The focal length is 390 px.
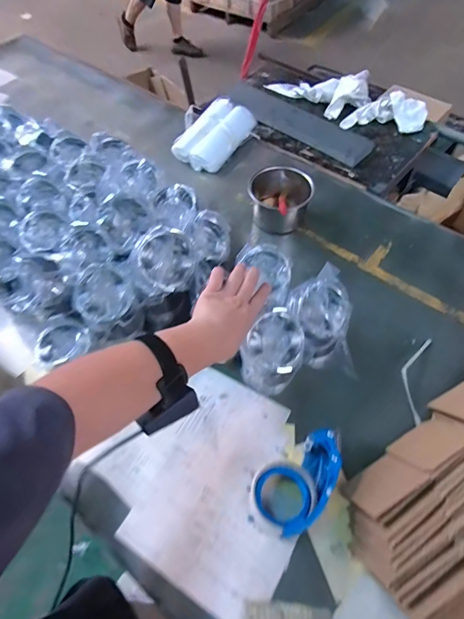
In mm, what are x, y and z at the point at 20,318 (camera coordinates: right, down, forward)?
(-377, 17, 688)

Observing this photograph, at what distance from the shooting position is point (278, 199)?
0.849 meters

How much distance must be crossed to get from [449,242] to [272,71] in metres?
0.781

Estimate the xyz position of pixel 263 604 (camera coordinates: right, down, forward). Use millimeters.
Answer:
(39, 363, 475)

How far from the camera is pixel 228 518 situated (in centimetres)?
53.1

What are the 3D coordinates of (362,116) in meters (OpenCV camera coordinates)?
(0.349, -0.516, 1.036)

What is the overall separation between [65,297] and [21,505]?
43.6 centimetres

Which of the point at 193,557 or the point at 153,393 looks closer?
the point at 153,393

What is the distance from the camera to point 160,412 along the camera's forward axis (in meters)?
0.417

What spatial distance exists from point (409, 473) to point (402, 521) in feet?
0.208

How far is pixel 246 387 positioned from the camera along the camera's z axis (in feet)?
2.084

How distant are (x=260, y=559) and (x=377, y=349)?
0.376 m

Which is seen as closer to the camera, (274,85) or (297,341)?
(297,341)

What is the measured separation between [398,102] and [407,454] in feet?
2.903

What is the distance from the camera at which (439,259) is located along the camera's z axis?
76.8 centimetres

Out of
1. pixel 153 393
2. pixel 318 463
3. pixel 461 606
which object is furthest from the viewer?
pixel 318 463

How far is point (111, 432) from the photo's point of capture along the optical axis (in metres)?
0.366

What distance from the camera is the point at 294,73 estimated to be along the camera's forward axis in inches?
47.48

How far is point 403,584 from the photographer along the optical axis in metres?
0.433

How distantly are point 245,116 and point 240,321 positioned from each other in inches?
27.85

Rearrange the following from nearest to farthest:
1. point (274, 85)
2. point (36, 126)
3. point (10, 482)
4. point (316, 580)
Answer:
point (10, 482)
point (316, 580)
point (36, 126)
point (274, 85)

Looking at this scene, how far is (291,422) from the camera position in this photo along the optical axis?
0.604 m

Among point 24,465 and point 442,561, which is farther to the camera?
point 442,561
